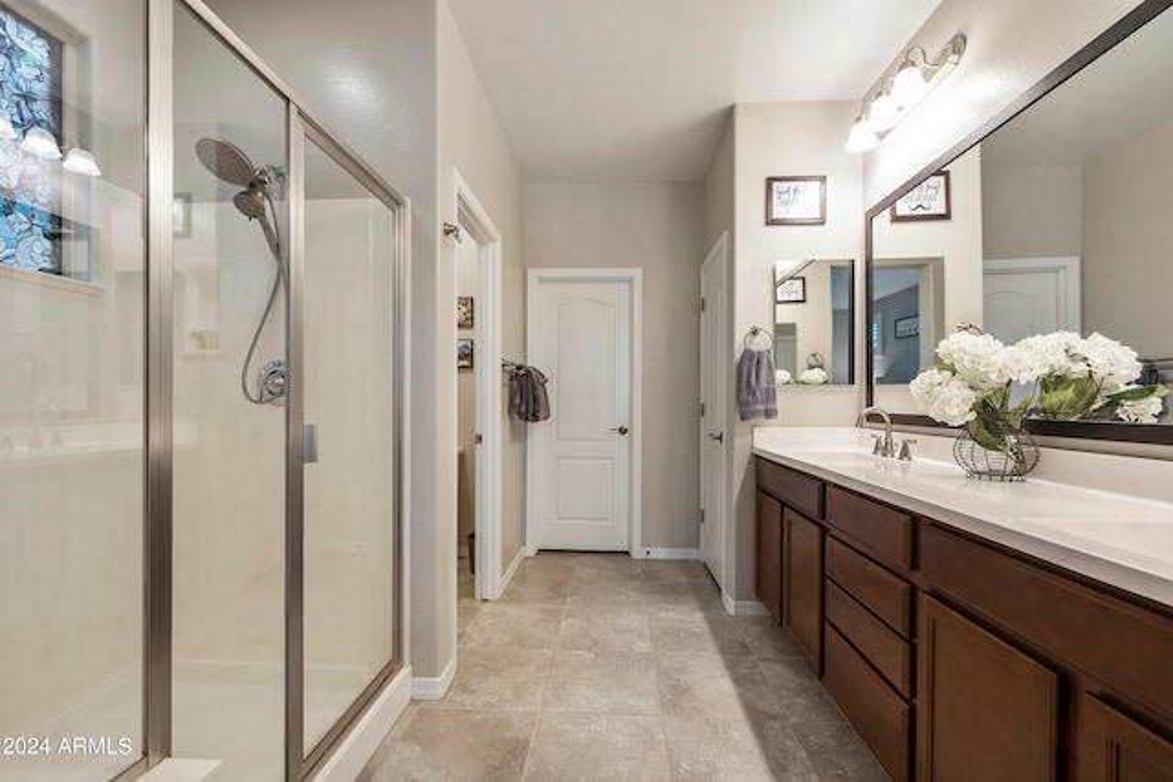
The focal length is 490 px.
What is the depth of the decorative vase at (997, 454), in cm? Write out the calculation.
Edges: (952, 446), (1040, 456)
Physical size ≈ 27.1 cm
Size in pixels = √((1040 − 952)² + (456 − 446)²) = 89 px
Distance = focal length × physical size ÷ size in pixels = 490 × 27.1 ÷ 89 = 149.2 cm
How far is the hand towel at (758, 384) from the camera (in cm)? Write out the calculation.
Edges: (752, 348), (757, 419)
Physical size ≈ 36.1 cm
Size in pixels = √((757 − 752)² + (419 − 348)²) = 71 px
Distance = focal length × physical size ÷ size in pixels = 490 × 36.1 ÷ 71 = 249.1 cm
